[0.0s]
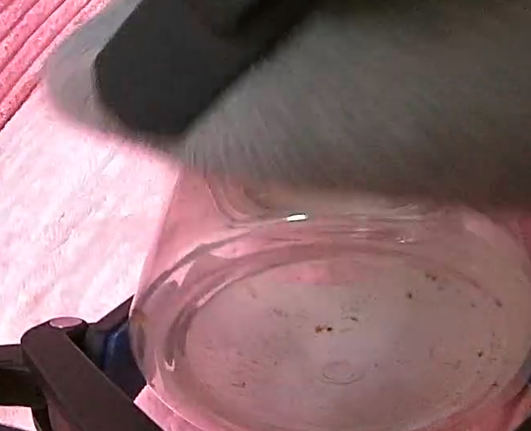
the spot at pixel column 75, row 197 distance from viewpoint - 33.9 cm
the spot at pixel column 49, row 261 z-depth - 30.6 cm
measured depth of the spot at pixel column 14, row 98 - 48.0 cm
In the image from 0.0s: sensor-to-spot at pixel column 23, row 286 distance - 30.1 cm
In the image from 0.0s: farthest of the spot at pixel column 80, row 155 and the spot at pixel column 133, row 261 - the spot at pixel column 80, row 155
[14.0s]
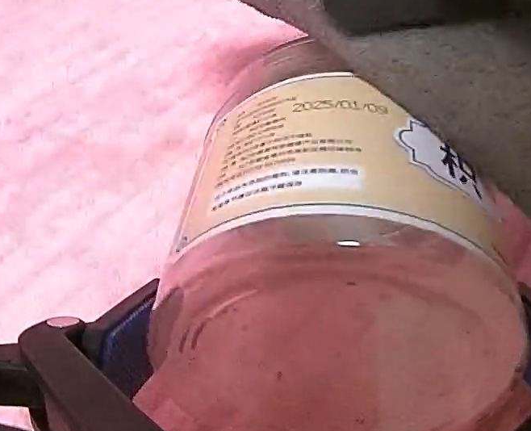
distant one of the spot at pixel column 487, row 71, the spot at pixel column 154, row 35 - the spot at pixel column 154, row 35
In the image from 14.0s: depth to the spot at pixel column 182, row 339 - 12.1 cm
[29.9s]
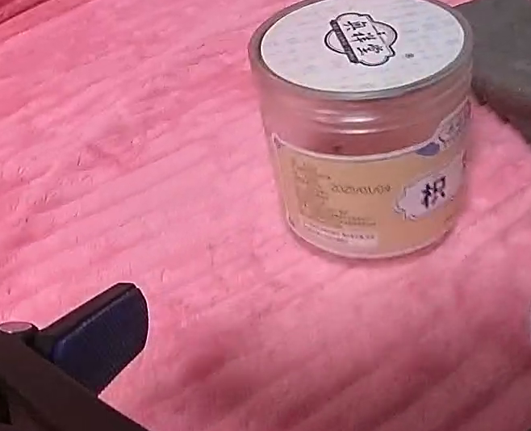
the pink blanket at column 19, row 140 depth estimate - 37.5 cm
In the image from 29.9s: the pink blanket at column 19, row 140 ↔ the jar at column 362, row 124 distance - 24.4 cm
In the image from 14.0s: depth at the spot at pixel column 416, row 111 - 13.7 cm
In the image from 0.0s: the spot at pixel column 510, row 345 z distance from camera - 11.0 cm
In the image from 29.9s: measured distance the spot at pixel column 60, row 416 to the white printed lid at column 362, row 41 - 20.1 cm
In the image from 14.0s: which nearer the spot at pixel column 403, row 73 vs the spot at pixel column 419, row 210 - the spot at pixel column 419, row 210
